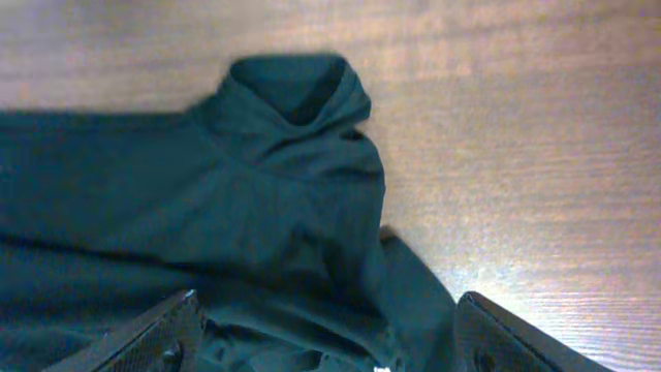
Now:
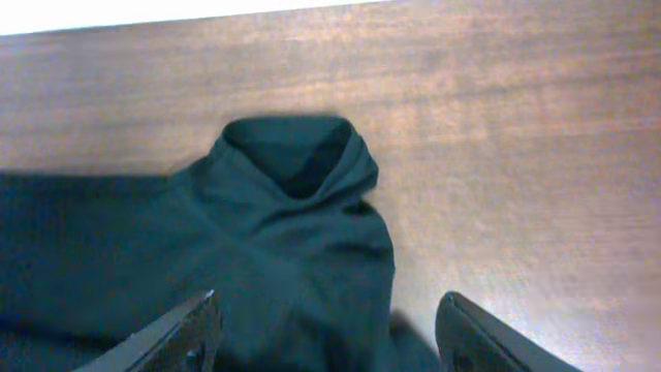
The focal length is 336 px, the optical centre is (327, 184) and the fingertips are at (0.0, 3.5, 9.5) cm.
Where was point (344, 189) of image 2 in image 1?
[340, 119]
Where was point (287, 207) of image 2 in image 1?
[289, 135]
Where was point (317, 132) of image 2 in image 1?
[316, 70]
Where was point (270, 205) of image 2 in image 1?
[274, 134]
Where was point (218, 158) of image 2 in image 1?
[226, 94]
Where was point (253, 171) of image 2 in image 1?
[259, 104]
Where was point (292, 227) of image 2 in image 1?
[294, 152]
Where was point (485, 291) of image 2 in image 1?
[464, 209]
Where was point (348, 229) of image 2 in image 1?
[344, 153]
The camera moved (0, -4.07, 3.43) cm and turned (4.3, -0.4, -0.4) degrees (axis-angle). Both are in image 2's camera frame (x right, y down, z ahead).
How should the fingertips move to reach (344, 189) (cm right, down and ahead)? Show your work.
Match in image 1: (340, 119)
Lens distortion: small
Corrected for the turn = (340, 119) rotated by (-4.3, 0.4, 0.4) degrees = (343, 145)
Disparity in y = 145 - 189 = -44 px
Pixels from centre = 145 - 184 = -39 px
Depth = (focal length * move down - pixels from centre * move ahead) / disparity = (336 * (-4.07) - (-39) * 3.43) / (-44) = (-1367.52 - (-133.77)) / (-44) = -1233.75 / (-44) = 28.0 cm
Right of the camera = (x - centre x) * depth / focal length = (344 - 327) * 28.0 / 336 = 1.4 cm
Down from the camera = (y - centre y) * depth / focal length = (189 - 184) * 28.0 / 336 = 0.4 cm
Offset = (right, down, depth) - fingertips = (1.4, 0.4, 28.0) - (0.0, 3.5, 9.5) = (1.4, -3.1, 18.5) cm
Between the fingers? no
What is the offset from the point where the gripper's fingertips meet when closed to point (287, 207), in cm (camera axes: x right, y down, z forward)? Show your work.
Match in image 1: (289, 135)
Lens distortion: small
Corrected for the turn = (289, 135) rotated by (-4.3, 0.4, 0.4) degrees = (292, 160)
Disparity in y = 160 - 207 = -47 px
Pixels from centre = 160 - 184 = -24 px
Depth = (focal length * move down - pixels from centre * move ahead) / disparity = (336 * (-4.07) - (-24) * 3.43) / (-47) = (-1367.52 - (-82.32)) / (-47) = -1285.2 / (-47) = 27.3 cm
Right of the camera = (x - centre x) * depth / focal length = (287 - 327) * 27.3 / 336 = -3.2 cm
Down from the camera = (y - centre y) * depth / focal length = (207 - 184) * 27.3 / 336 = 1.9 cm
Offset = (right, down, depth) - fingertips = (-3.2, 1.9, 27.3) - (0.0, 3.5, 9.5) = (-3.2, -1.6, 17.8) cm
Between the fingers? no
